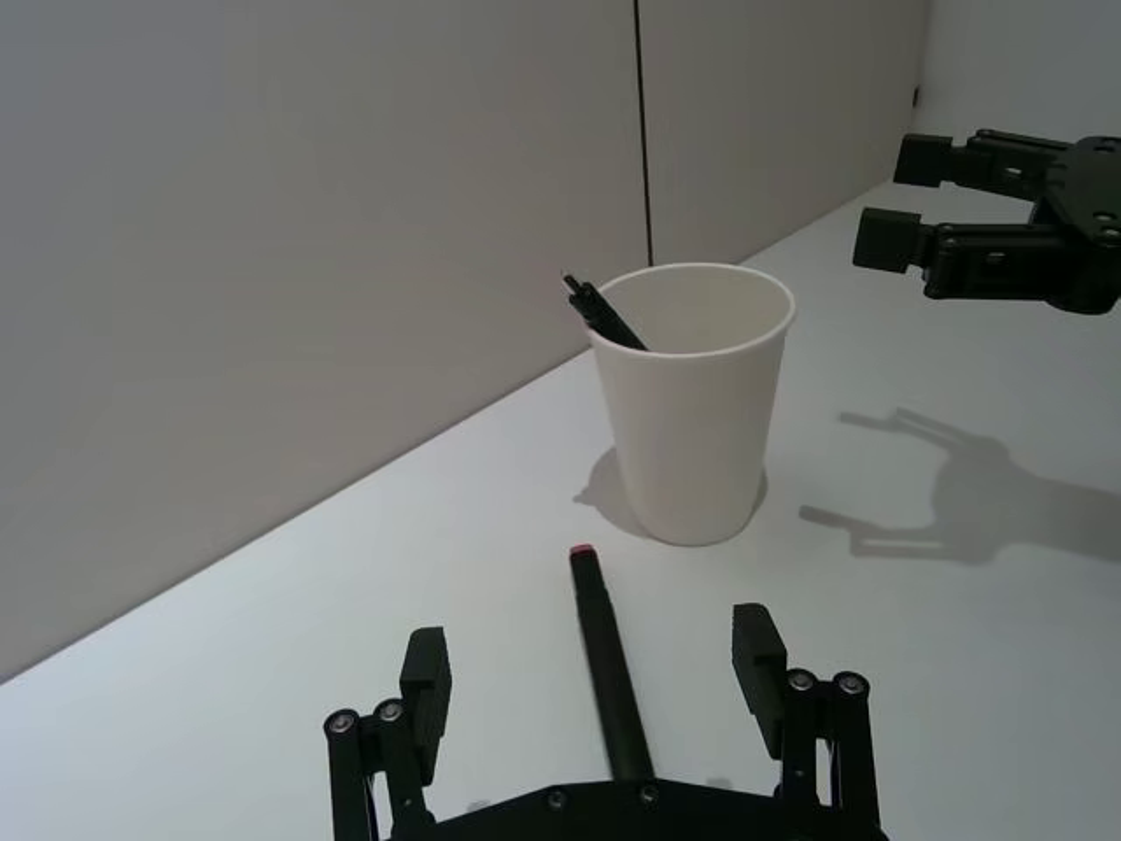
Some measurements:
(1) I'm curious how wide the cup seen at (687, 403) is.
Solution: 2.9 inches.
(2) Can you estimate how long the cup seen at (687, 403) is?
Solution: 5.0 inches.
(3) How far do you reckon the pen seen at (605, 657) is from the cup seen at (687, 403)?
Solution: 4.0 inches.
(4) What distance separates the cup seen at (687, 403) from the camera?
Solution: 10.5 inches.
